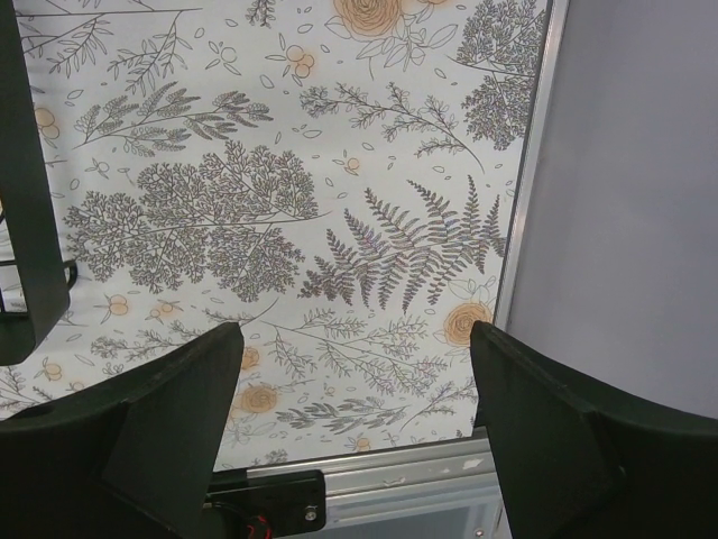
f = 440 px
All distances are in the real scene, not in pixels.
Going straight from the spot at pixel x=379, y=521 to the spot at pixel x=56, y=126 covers 42.3 centimeters.
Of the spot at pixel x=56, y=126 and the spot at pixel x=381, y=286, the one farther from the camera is the spot at pixel x=381, y=286.
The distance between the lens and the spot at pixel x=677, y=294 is 23.6 centimeters.
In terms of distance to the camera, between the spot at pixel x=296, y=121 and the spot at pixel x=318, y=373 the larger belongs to the spot at pixel x=318, y=373.
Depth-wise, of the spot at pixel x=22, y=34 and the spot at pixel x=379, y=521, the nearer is the spot at pixel x=22, y=34.
